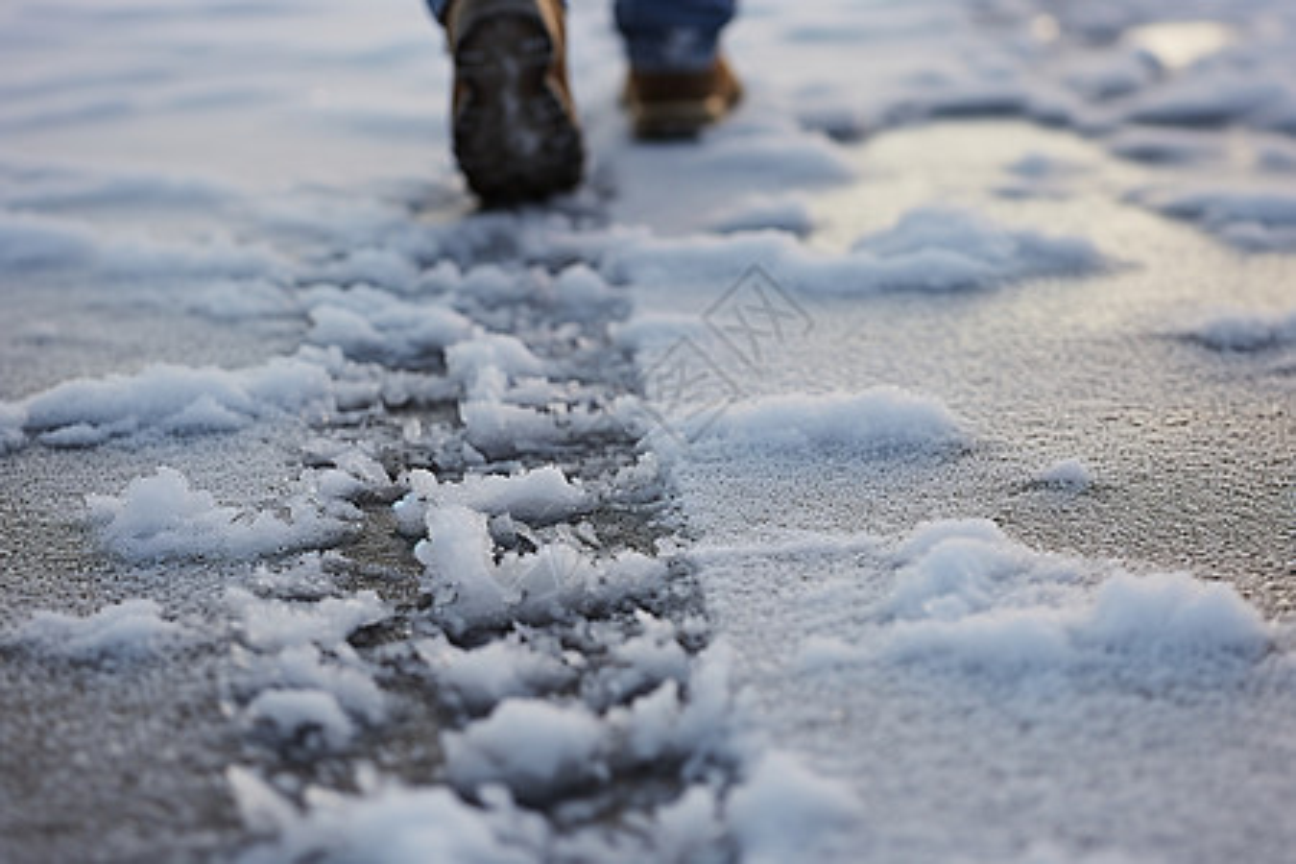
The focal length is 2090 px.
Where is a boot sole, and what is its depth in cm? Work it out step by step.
Pixel: (514, 113)
Edges: (496, 15), (528, 200)
Size in the image = sqrt((528 - 496)^2 + (200 - 15)^2) = 188 px
Real size: about 16.8 cm
Distance from the camera = focal length * real size / size in the image = 2090 * 16.8 / 188 = 186.8 cm
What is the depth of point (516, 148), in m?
1.903
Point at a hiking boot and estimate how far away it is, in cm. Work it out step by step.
Pixel: (681, 99)
Edges: (629, 110), (741, 87)
Size in the image = sqrt((741 - 629)^2 + (110 - 87)^2) = 114 px
Real size: about 12.3 cm
Distance from the camera = focal length * real size / size in the image = 2090 * 12.3 / 114 = 225.5 cm
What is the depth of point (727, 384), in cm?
156.8
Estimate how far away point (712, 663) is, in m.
1.249
